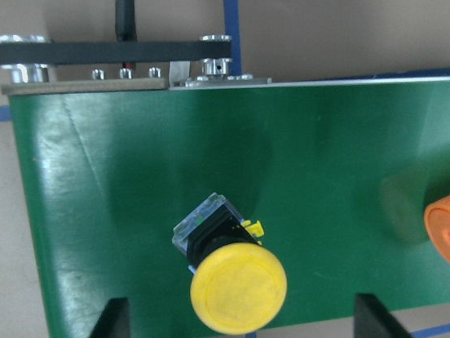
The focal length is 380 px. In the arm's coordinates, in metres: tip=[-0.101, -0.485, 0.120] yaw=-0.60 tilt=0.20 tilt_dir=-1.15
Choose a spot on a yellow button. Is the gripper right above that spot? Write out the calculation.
Yellow button: at (238, 286)
Spot straight below the gripper: (238, 304)
Error right in the picture: about 0.000 m
Error up in the picture: about 0.007 m
Picture right, in the arm's axes = (cos(yaw), sin(yaw)) = (cos(-0.60), sin(-0.60)) = (0.825, -0.565)
Picture up, in the arm's axes = (-sin(yaw), cos(yaw)) = (0.565, 0.825)
Move = error right * picture right + error up * picture up = 0.000 * (0.825, -0.565) + 0.007 * (0.565, 0.825) = (0.004, 0.006) m
Target = tip + move = (-0.101, -0.485) + (0.004, 0.006) = (-0.097, -0.479) m
Length of the move = sqrt(0.004^2 + 0.006^2) = 0.007 m
Lined up (within 0.02 m)? 0.007 < 0.02, so yes
